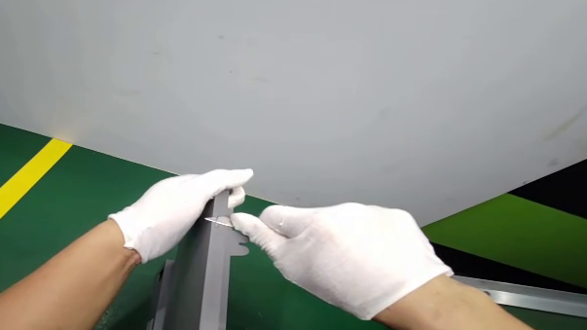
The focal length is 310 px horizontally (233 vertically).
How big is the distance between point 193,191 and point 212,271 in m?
0.09

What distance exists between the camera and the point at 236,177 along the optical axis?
275 mm

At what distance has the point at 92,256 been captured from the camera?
0.18m

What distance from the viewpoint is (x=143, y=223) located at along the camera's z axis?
21.2cm

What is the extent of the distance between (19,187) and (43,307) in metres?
0.55

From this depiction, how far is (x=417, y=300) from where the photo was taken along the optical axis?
0.588 feet

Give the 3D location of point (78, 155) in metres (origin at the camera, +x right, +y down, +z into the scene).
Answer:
(-0.493, -0.043, 0.654)

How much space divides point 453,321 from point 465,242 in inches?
43.61

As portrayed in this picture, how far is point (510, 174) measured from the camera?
0.74m

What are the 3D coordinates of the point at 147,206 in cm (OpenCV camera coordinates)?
(-11.3, 4.0, 22.4)

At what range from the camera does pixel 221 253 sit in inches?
8.54

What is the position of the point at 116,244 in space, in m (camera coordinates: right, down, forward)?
(-0.130, 0.075, 0.199)

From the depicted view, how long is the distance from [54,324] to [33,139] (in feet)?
2.26

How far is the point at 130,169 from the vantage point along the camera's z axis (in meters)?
0.69

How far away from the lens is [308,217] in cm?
20.0

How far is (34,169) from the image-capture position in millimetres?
572
